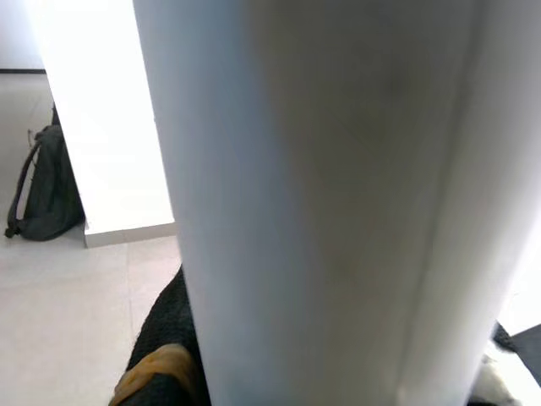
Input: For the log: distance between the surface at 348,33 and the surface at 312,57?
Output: 0.5 cm
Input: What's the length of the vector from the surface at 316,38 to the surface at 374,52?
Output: 0.7 cm
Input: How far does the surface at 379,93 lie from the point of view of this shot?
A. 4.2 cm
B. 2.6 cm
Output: A. 4.2 cm
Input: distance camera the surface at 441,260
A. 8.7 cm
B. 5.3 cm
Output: B. 5.3 cm
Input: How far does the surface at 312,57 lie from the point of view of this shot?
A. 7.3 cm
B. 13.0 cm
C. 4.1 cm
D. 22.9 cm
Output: C. 4.1 cm
